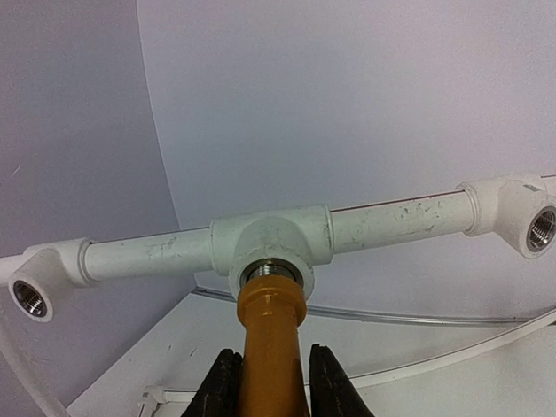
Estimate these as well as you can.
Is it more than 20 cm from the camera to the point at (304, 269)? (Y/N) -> N
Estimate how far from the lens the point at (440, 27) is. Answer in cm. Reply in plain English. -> Around 40.4 cm.
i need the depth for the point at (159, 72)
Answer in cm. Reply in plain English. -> I'd say 65.7 cm.
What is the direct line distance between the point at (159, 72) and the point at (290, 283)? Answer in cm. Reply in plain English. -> Approximately 71.2 cm.
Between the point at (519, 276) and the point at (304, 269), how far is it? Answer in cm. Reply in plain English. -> Close to 61.2 cm.
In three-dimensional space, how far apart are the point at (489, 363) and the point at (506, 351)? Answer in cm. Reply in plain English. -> approx 5.3 cm
